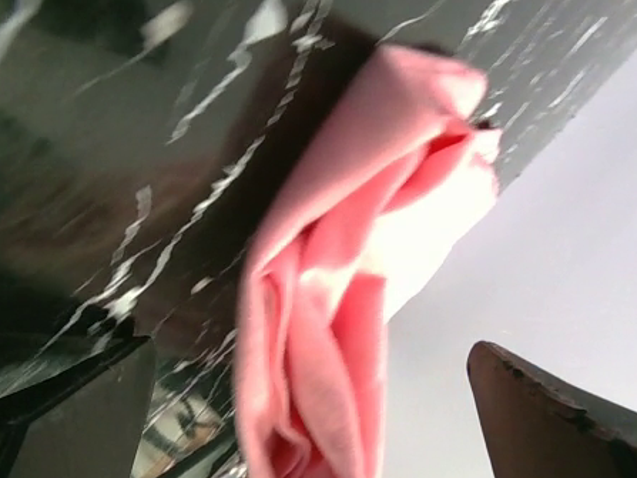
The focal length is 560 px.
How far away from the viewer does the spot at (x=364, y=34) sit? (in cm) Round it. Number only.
12

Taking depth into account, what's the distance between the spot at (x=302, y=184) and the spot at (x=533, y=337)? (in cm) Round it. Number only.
72

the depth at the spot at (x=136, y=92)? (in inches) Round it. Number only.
3

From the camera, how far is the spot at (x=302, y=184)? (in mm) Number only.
130

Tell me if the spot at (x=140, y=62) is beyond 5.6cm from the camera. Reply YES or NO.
YES

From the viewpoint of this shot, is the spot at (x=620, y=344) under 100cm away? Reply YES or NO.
YES

